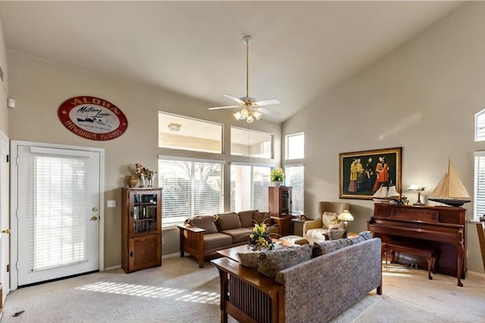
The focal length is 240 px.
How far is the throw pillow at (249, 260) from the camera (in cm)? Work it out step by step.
Endpoints: (236, 255), (260, 255)
Actual size ≈ 23.0 cm
Size in pixels = 260 − 236 = 24 px
Distance from the camera = focal length × actual size ÷ size in pixels = 240 × 23.0 ÷ 24 = 230.0 cm
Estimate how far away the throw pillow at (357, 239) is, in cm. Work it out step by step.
Endpoints: (351, 243), (369, 236)
Actual size ≈ 24.9 cm
Size in pixels = √((369 − 351)² + (243 − 236)²) = 19 px
Distance from the camera = focal length × actual size ÷ size in pixels = 240 × 24.9 ÷ 19 = 314.5 cm
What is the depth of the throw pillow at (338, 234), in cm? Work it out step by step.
Endpoints: (328, 234), (347, 233)
Actual size ≈ 24.7 cm
Size in pixels = √((347 − 328)² + (234 − 233)²) = 19 px
Distance from the camera = focal length × actual size ÷ size in pixels = 240 × 24.7 ÷ 19 = 312.0 cm
